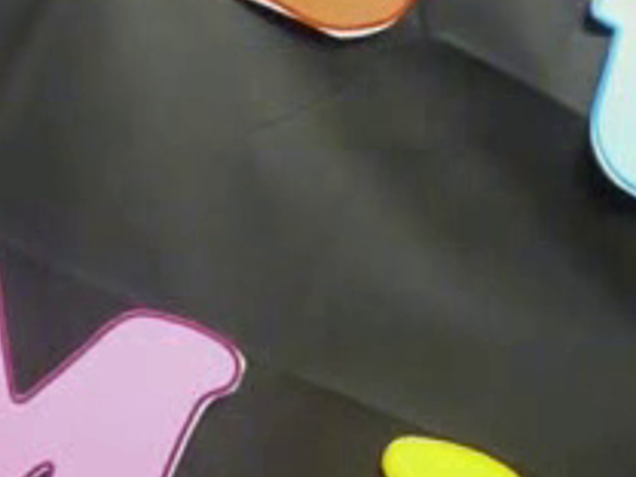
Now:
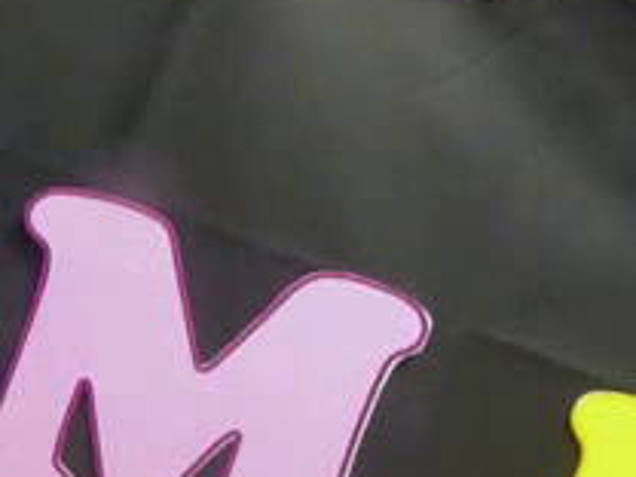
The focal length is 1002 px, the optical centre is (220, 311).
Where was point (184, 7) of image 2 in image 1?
[23, 42]
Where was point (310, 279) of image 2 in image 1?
[128, 316]
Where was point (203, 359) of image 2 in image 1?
[19, 390]
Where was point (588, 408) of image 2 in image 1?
[401, 452]
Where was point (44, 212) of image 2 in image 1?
out of view
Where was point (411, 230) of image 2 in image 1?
[230, 272]
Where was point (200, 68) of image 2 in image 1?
[32, 103]
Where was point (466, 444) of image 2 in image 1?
out of view
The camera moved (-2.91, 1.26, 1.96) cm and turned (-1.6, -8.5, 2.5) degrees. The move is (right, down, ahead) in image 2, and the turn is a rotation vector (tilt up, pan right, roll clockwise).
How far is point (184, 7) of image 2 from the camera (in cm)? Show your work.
Match in image 1: (23, 42)
Lens distortion: too large to triangulate
Depth by eye: about 85.6 cm
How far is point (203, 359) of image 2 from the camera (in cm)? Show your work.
Match in image 1: (19, 390)
Lens distortion: too large to triangulate
Depth by eye: about 84.1 cm
